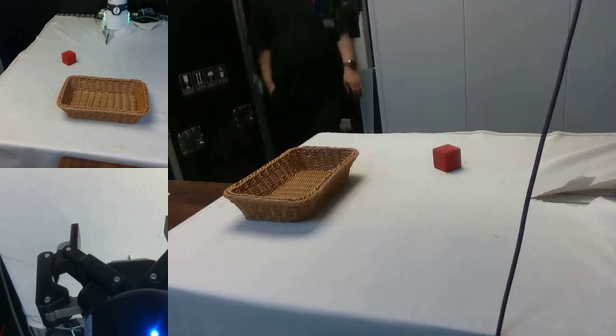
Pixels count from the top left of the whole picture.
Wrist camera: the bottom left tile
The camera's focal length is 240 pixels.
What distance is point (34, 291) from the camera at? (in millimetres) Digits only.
834

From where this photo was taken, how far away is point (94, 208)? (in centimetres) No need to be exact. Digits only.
61

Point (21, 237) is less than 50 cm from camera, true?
no

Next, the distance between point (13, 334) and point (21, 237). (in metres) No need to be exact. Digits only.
0.75

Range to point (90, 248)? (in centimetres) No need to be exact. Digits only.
70

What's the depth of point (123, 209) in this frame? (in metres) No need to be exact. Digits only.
0.61

